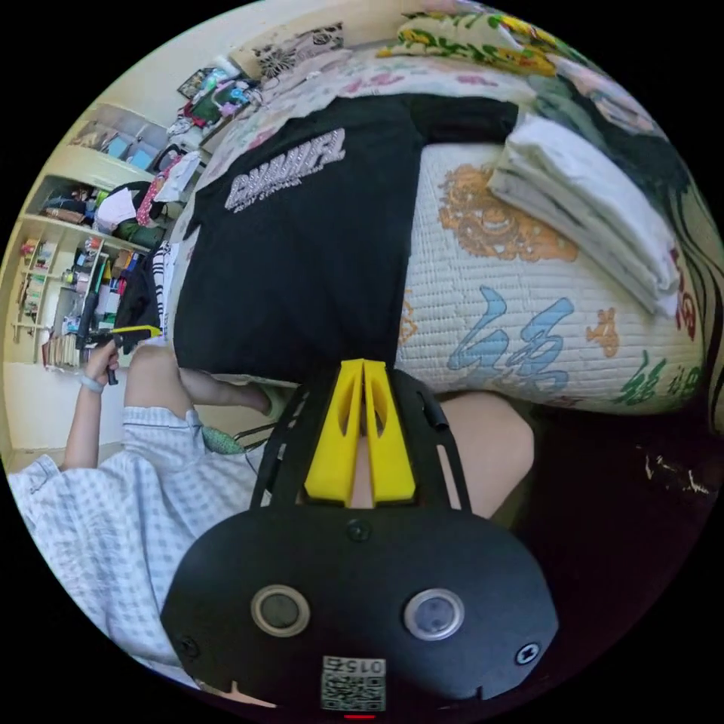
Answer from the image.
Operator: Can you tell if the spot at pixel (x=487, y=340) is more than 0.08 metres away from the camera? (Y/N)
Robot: Y.
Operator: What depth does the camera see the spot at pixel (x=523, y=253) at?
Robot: Around 0.157 metres.
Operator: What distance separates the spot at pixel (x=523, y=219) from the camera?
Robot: Estimated at 0.154 metres.
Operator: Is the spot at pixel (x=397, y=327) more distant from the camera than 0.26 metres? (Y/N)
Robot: N.
